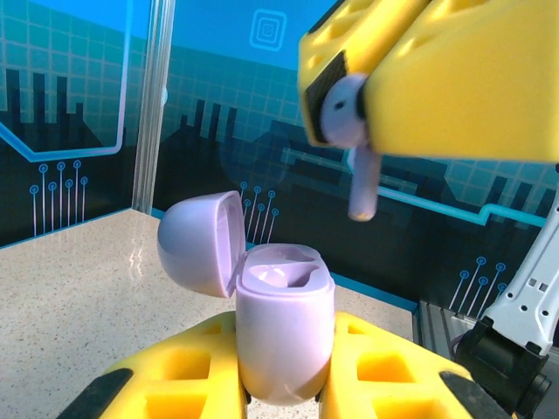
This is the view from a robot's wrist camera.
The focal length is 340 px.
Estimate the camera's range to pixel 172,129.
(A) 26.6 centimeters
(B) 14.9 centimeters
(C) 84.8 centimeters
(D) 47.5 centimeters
(C)
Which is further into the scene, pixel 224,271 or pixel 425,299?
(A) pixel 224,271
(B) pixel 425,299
(B)
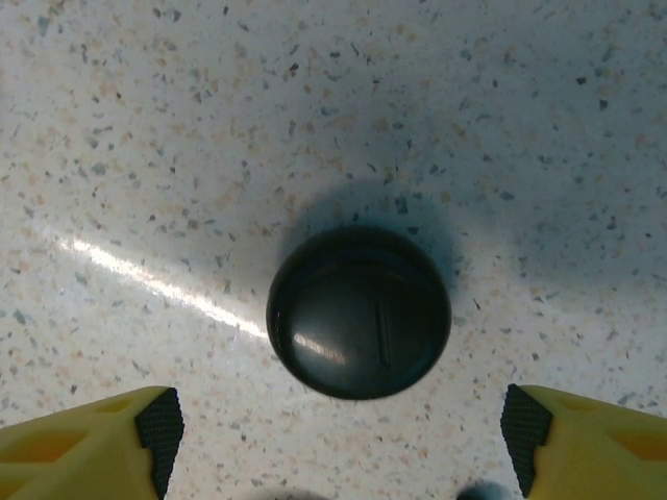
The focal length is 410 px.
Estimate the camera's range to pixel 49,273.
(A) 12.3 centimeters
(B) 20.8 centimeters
(A)
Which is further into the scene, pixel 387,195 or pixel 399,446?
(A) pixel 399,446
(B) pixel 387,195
(A)
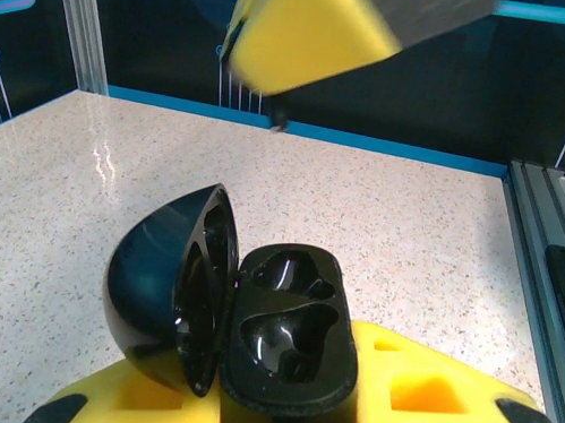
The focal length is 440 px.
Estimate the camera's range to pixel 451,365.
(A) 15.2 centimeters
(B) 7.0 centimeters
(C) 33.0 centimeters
(B)
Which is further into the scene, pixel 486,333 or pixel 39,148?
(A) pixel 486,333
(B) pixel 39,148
(B)
